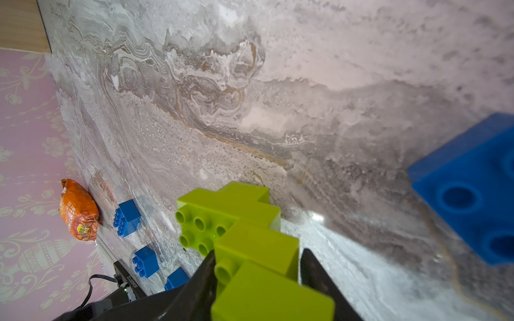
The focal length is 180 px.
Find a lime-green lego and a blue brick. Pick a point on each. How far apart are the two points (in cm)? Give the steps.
Lime-green lego: pixel (250, 242), depth ≈ 8.3 cm
Blue brick: pixel (177, 279), depth ≈ 23.3 cm
Gap in the image plane ≈ 14.9 cm
Depth gap = 23.3 - 8.3 = 15.0 cm
Total distance = √(gap in the image plane² + depth gap²) = √(14.9² + 15.0²) = 21.1 cm
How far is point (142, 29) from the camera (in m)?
0.170
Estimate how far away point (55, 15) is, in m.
0.308
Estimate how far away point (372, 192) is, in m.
0.089
